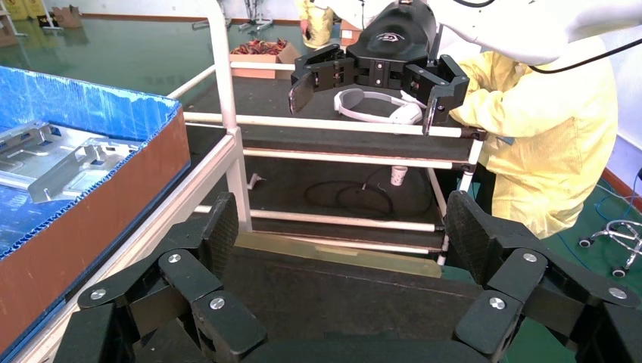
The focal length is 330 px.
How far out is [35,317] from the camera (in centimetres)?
22.6

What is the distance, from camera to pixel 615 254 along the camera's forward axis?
1509 mm

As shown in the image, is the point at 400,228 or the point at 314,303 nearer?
the point at 314,303

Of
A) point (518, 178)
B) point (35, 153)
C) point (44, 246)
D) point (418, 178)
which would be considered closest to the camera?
point (44, 246)

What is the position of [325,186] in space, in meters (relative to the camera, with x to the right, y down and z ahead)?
(0.016, 0.004, 1.336)

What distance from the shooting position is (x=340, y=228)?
1.12 meters

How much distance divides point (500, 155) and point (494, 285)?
94.5cm

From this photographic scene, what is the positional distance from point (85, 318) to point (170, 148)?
0.31 meters

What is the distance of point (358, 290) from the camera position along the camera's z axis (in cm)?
48.5

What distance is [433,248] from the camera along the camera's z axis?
41.90 inches

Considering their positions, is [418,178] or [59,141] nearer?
[59,141]

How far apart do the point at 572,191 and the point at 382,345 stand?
1.03 metres

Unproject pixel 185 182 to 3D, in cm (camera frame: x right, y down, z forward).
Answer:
(-17.7, -0.4, 42.9)

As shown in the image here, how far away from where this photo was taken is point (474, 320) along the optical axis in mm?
76

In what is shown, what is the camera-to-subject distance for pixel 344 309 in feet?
1.51

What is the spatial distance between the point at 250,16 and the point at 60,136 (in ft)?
14.79

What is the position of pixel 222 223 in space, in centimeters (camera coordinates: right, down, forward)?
(-4.1, 1.6, 13.4)

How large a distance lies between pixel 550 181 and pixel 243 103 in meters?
0.97

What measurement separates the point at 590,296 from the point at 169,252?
12.5 cm

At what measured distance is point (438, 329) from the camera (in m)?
0.44

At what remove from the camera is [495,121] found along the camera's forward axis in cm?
78.1

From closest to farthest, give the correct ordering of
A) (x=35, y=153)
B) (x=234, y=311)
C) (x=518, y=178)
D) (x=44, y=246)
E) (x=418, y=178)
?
1. (x=234, y=311)
2. (x=44, y=246)
3. (x=35, y=153)
4. (x=518, y=178)
5. (x=418, y=178)

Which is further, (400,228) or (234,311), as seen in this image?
(400,228)
